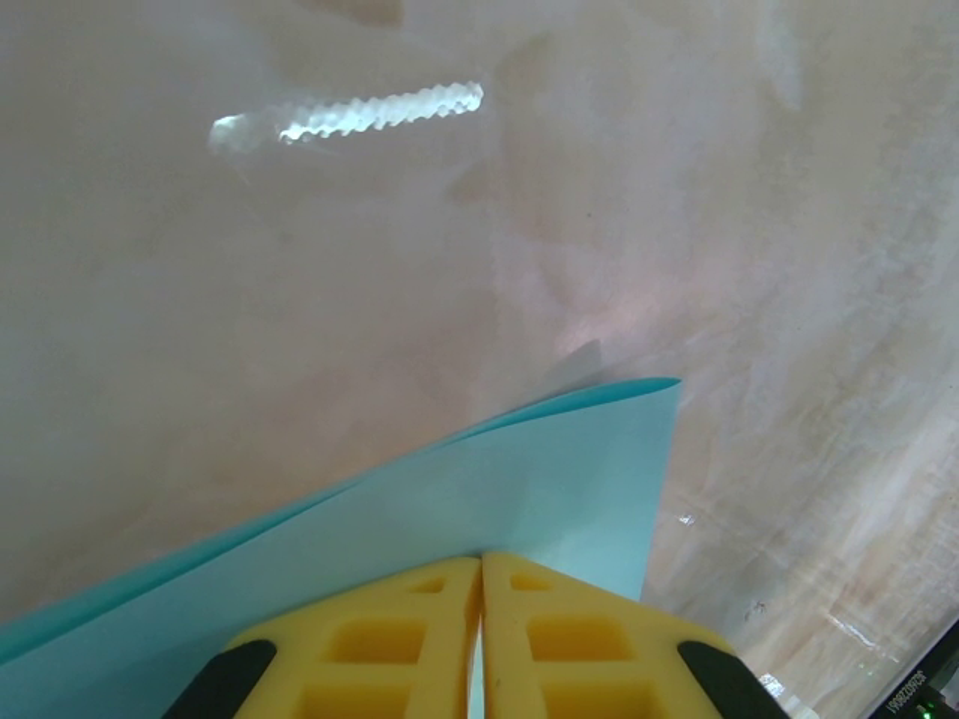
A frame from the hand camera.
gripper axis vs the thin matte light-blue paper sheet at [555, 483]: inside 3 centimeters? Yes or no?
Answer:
yes
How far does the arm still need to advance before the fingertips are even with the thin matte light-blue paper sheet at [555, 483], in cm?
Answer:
0.6
